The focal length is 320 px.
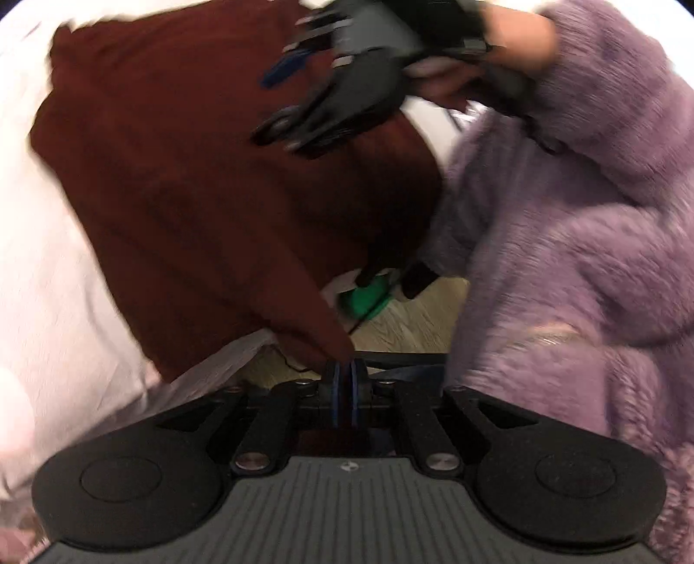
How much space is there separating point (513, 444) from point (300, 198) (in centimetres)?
25.0

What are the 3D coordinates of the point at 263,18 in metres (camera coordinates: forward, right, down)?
(0.302, -0.112, -0.353)

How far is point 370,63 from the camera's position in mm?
150

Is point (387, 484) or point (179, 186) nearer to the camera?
point (387, 484)

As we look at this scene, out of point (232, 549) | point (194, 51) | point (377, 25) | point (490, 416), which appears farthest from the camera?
point (194, 51)

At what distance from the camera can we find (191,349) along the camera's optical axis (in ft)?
0.690

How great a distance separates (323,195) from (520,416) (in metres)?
0.248

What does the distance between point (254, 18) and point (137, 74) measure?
0.186 metres

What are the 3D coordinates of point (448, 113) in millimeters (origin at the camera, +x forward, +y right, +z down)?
(414, 148, -260)

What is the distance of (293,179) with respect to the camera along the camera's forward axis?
0.268 m

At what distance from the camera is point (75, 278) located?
0.568 ft

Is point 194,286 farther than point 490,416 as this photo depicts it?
Yes

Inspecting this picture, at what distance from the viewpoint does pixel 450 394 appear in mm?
88

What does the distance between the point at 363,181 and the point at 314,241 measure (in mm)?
82

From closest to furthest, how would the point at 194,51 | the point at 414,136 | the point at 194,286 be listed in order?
the point at 194,286
the point at 194,51
the point at 414,136

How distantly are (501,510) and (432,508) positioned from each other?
1.3cm

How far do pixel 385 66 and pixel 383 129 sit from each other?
0.632 ft

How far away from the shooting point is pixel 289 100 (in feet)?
0.938

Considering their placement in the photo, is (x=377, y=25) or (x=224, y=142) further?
(x=224, y=142)

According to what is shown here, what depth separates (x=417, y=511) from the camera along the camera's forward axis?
0.044 meters

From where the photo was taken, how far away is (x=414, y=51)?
5.34 inches

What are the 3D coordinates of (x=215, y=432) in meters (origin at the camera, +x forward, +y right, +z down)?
(0.066, -0.031, 0.034)

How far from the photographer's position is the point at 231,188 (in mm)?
238
